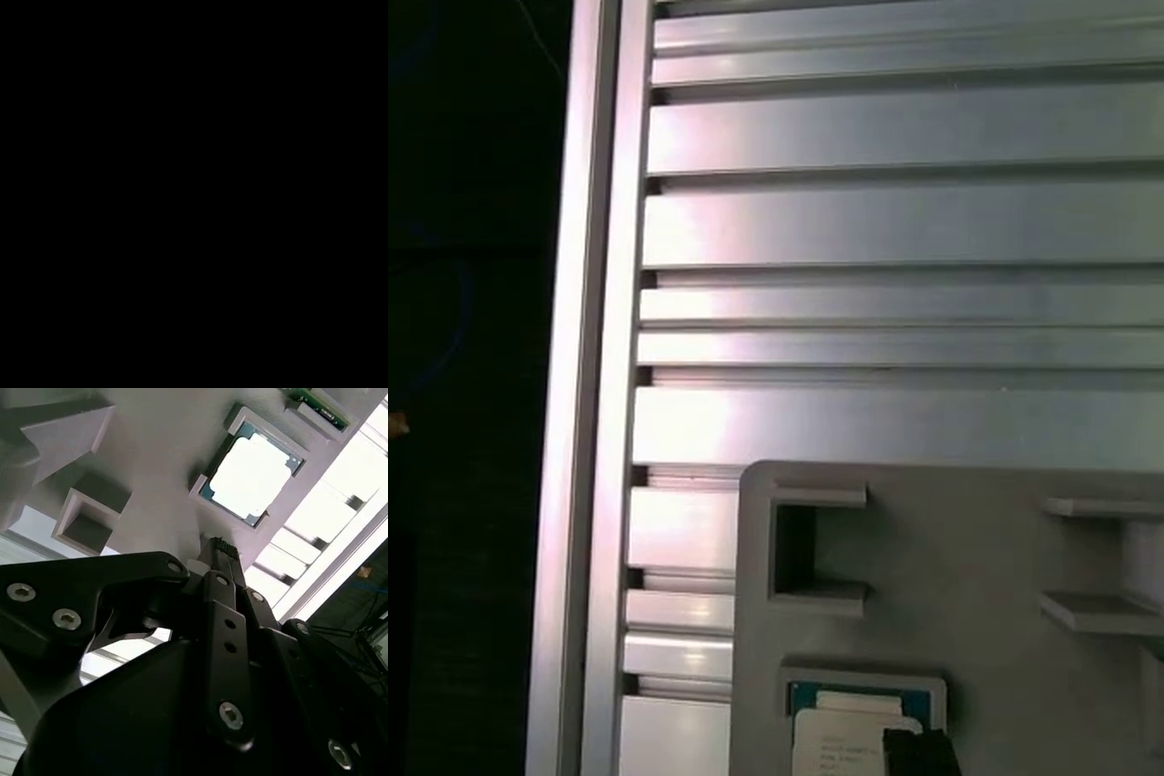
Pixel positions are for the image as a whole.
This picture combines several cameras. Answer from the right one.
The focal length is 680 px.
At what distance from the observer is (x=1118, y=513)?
0.762 ft

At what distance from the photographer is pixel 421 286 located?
1200mm

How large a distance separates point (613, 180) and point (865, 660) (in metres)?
0.205

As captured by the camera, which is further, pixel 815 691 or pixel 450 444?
pixel 450 444

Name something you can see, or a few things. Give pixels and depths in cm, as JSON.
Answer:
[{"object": "cpu", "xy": [838, 751], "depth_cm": 24.2}]

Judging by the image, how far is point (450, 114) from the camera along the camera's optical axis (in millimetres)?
1229

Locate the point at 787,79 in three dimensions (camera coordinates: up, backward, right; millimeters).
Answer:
(119, -261, 5)

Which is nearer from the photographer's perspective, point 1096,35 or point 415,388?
point 1096,35

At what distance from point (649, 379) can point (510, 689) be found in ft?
3.688

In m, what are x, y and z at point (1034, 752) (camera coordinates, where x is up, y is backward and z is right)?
(-0.135, -0.247, 0.096)

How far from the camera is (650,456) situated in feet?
0.839

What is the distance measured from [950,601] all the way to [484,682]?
3.806 feet

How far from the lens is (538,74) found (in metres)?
1.231

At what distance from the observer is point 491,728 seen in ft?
3.804

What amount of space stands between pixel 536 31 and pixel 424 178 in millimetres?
337

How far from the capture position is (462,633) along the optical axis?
45.67 inches

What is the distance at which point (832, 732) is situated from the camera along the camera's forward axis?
0.793 ft
